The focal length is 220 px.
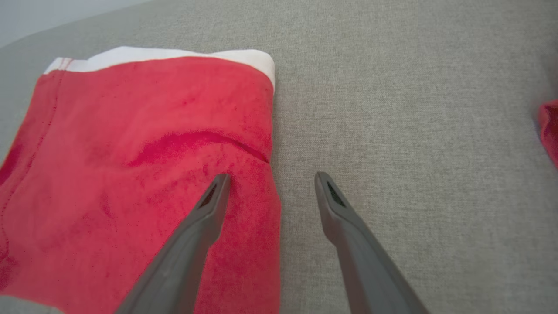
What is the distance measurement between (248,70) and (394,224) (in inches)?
4.77

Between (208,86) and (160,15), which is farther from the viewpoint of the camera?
(160,15)

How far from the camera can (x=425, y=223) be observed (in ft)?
0.374

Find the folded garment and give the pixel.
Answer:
[130, 165]

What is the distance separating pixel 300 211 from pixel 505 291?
0.110 metres

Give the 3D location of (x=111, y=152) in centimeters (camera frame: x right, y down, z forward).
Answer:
(-9.5, -1.2, 11.9)

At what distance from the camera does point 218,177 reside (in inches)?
4.01

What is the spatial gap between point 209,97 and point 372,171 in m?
0.102

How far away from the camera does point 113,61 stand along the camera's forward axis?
142 mm

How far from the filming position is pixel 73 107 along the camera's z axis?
134mm

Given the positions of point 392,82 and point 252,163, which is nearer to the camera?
point 252,163

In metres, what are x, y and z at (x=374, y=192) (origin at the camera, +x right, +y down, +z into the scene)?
(0.056, 0.011, 0.124)

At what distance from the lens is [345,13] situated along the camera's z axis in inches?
6.97

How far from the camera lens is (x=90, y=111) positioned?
13.1 cm

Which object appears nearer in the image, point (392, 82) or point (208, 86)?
point (208, 86)

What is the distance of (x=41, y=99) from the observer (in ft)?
0.456

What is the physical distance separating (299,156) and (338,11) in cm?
13.8

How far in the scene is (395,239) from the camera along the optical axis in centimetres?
11.5
